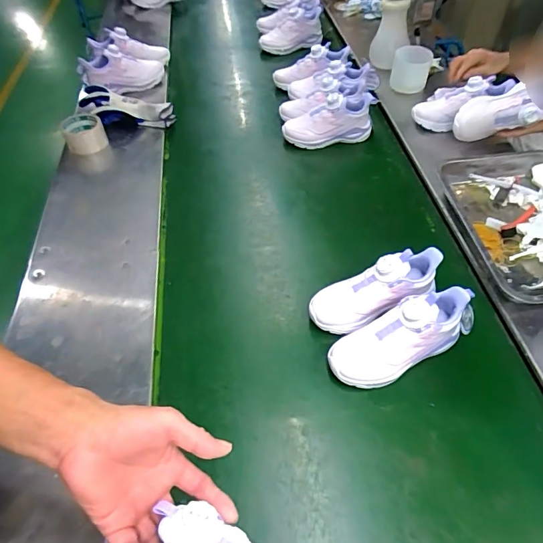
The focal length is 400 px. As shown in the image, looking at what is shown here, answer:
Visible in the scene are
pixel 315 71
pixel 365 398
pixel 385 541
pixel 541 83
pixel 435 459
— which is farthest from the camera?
pixel 315 71

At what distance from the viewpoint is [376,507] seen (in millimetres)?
516

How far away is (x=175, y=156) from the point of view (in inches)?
41.90

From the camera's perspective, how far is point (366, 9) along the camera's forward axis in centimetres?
139.9

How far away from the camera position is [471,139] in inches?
35.22

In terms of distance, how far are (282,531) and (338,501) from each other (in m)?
0.080

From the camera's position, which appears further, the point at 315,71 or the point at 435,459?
the point at 315,71

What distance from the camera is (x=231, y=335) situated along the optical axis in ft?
2.259

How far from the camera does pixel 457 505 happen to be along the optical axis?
1.690 feet

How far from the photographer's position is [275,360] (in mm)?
654

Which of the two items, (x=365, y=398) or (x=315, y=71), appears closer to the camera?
(x=365, y=398)

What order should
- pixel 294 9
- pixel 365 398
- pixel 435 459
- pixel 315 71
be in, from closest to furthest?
pixel 435 459, pixel 365 398, pixel 315 71, pixel 294 9

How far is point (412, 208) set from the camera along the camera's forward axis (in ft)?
2.787

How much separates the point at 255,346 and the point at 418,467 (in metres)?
0.293

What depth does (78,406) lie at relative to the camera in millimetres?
347

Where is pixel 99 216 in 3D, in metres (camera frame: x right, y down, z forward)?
(-0.366, -0.117, 0.857)

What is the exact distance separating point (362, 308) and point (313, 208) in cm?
31.8

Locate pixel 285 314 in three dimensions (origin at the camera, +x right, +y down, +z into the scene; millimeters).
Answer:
(24, 76, 712)

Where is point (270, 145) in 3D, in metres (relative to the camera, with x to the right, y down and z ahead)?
(-0.003, -0.330, 1.057)

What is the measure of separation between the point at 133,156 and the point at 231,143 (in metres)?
0.258

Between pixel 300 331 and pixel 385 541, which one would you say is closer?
pixel 385 541

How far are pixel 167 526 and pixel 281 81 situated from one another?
3.845ft

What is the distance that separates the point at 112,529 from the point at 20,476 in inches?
12.42
